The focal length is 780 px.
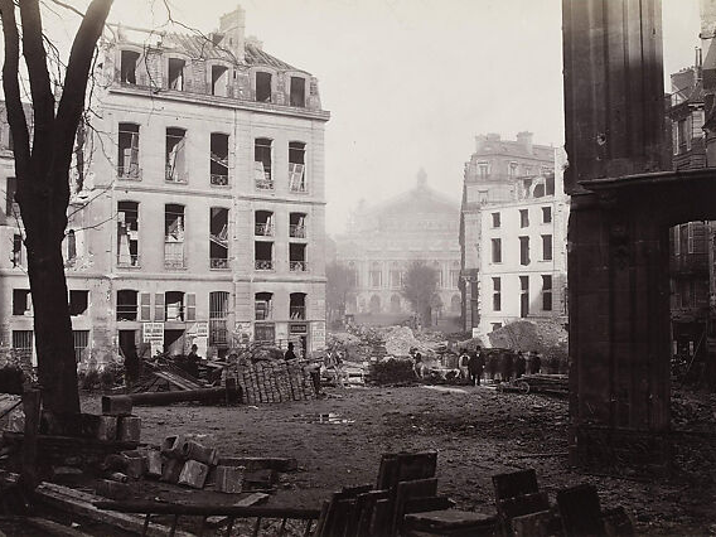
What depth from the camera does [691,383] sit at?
1045 inches

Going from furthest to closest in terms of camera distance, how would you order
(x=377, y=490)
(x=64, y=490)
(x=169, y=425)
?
(x=169, y=425), (x=64, y=490), (x=377, y=490)

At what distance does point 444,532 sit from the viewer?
5.78 meters

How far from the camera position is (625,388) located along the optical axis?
35.9 ft

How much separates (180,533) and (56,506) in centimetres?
229

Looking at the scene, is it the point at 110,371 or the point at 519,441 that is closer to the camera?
the point at 519,441

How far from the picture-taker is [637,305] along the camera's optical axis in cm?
1081

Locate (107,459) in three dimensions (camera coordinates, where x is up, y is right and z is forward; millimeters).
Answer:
(-2445, -3204, 9912)

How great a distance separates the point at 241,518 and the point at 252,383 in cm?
1394

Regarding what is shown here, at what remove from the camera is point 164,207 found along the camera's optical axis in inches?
1278

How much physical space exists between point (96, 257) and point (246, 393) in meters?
9.68

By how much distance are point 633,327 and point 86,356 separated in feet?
70.3

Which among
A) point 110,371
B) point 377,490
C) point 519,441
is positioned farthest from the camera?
point 110,371

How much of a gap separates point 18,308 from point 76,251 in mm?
8955

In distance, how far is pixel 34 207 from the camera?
1027 centimetres

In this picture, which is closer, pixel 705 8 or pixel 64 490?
pixel 64 490

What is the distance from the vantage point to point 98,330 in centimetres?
2863

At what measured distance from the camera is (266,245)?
3600 cm

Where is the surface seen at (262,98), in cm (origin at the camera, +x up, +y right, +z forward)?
(786, -441, 3593)

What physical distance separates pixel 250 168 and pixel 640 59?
25.6m

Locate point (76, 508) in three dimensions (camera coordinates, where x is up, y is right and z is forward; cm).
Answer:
(-261, -306, 840)

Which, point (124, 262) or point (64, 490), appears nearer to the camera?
point (64, 490)

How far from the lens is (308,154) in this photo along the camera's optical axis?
3639 centimetres
